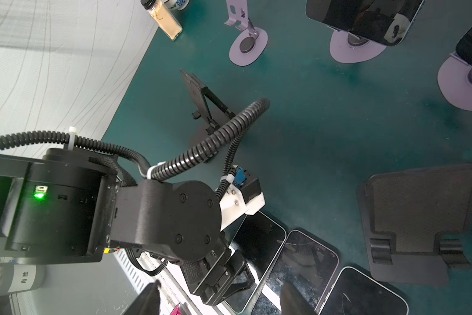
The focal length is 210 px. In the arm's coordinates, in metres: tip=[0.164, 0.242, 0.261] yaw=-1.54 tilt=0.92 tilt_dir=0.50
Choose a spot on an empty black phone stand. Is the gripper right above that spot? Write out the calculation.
Empty black phone stand: at (416, 221)
Going straight down, the gripper lands at: (304, 263)
Error right in the image ~ 0.113 m
Error up in the image ~ 0.040 m
Image right, in the arm's axes = (cos(yaw), sin(yaw)) = (cos(-1.54), sin(-1.54)) = (0.031, -1.000)
Image up, in the arm's axes = (-sin(yaw), cos(yaw)) = (1.000, 0.031)
Move = error right * image right + error up * image up = 0.113 * (0.031, -1.000) + 0.040 * (1.000, 0.031) = (0.044, -0.112) m
Goal = tip + move = (0.164, 0.242) + (0.044, -0.112) = (0.208, 0.130) m
Distance to move = sqrt(0.044**2 + (-0.112)**2) = 0.120 m
Lined up (within 0.02 m)? 0.120 >= 0.02, so no
